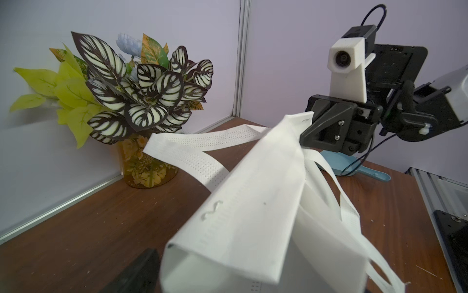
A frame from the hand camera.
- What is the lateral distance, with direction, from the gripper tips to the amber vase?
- The left/right displacement of the amber vase relative to the tool tip is 21.4cm left.
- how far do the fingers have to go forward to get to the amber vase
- The approach depth from the fingertips to the amber vase is about 27.7cm.
